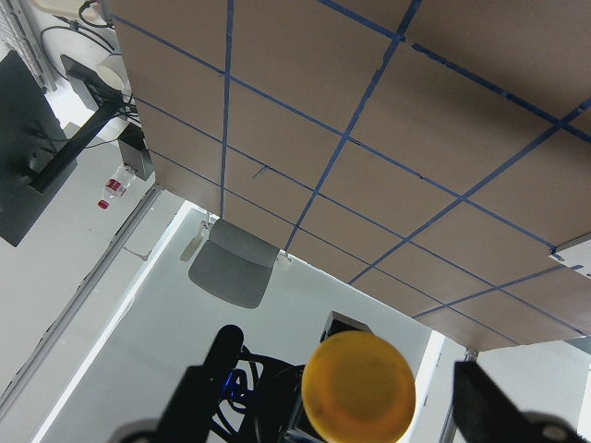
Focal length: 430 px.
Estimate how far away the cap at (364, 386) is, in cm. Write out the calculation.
Physical size ≈ 5.4 cm
Opposite edges: (301, 386), (415, 386)
Size in pixels = 415 - 301 = 114 px
Distance = focal length * physical size / size in pixels = 430 * 5.4 / 114 = 20.4 cm
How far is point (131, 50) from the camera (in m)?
0.818
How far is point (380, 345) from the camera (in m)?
0.211
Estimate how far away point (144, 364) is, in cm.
218.9
